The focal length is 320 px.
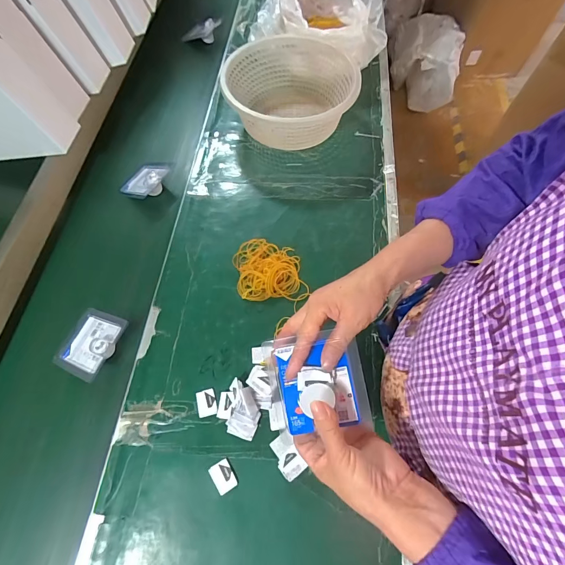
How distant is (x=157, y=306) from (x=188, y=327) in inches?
2.58

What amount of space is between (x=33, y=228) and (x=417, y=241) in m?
0.728

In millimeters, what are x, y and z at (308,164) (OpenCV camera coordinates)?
(55, -250, 685)

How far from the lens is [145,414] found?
0.476 meters

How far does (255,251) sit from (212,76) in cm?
70.1

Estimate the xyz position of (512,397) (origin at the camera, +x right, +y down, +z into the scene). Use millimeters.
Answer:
(146, 73, 203)

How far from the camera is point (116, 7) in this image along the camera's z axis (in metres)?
0.703

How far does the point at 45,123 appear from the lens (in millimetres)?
567

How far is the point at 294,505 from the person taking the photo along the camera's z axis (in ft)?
1.433

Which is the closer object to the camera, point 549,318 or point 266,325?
point 549,318

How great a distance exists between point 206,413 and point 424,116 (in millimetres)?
2081

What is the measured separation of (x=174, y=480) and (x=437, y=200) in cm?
48.5

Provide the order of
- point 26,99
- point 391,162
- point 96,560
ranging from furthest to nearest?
point 391,162
point 26,99
point 96,560

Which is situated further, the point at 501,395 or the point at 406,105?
the point at 406,105

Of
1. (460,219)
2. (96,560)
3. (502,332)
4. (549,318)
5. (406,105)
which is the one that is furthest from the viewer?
(406,105)

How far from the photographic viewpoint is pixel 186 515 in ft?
1.397

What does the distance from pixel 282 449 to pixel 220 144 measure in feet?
1.987

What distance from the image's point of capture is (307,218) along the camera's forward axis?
617 mm

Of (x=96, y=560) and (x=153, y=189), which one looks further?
(x=153, y=189)

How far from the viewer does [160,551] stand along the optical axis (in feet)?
1.332

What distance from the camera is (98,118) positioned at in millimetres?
718

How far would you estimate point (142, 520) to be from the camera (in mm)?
422

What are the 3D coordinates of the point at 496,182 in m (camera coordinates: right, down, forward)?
(0.222, -0.103, 0.332)
